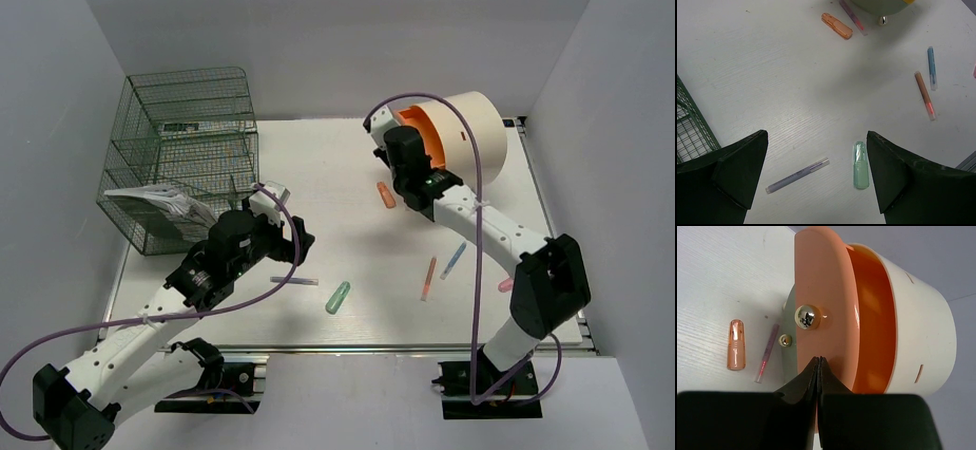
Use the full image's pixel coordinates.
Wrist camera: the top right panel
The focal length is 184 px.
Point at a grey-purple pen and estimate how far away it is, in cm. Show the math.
Pixel: (797, 175)
Edges: (766, 191), (828, 160)
Size in the image = sqrt((828 - 766)^2 + (191 - 160)^2) = 69 px
True size: about 12.0 cm
Distance from the camera = focal length * true size / size in the image = 184 * 12.0 / 69 = 32.0 cm
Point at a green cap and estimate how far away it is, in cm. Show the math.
Pixel: (860, 165)
Edges: (861, 141), (861, 189)
Size in the image = 189 - 141 = 48 px
True size: about 8.7 cm
Distance from the camera = focal length * true size / size in the image = 184 * 8.7 / 48 = 33.4 cm
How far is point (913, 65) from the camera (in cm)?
44.3
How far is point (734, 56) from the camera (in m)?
0.375
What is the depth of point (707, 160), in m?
0.083
